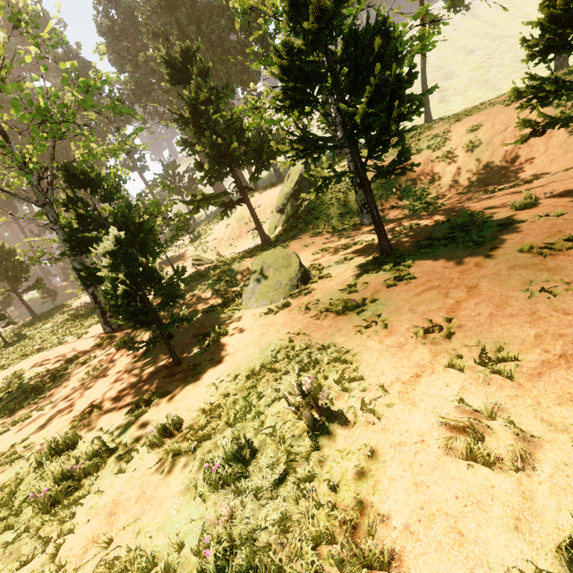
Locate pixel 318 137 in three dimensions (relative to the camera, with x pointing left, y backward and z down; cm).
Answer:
(-97, -872, -454)

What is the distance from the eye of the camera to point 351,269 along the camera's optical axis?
9805 millimetres

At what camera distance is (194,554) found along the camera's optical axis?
2865 millimetres

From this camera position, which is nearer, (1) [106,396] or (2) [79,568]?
(2) [79,568]

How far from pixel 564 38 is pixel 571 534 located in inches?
387

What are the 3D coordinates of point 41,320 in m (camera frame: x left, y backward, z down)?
(18.84, -22.05, 2.58)

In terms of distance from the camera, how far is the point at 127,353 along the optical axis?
10.4 meters

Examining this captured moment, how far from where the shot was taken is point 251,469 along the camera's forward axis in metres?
3.52

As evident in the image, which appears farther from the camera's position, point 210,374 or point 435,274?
point 435,274

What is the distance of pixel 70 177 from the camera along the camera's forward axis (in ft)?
27.5

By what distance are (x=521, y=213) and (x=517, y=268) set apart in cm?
400

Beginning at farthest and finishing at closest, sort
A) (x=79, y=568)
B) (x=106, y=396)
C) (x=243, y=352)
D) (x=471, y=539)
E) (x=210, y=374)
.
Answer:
(x=106, y=396), (x=243, y=352), (x=210, y=374), (x=79, y=568), (x=471, y=539)

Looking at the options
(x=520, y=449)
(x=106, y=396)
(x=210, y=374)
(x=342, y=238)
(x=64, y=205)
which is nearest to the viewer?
(x=520, y=449)

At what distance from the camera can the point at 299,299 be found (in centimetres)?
891

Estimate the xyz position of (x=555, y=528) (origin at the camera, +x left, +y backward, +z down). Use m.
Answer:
(-1.97, -2.10, 1.77)

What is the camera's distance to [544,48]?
22.7ft

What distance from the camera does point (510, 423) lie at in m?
2.86

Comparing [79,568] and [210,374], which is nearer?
[79,568]

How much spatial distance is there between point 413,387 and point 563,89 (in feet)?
26.5

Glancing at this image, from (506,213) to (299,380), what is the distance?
869 cm

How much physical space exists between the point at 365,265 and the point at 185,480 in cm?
765

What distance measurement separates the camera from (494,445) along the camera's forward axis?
2779 mm

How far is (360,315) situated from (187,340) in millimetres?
5635
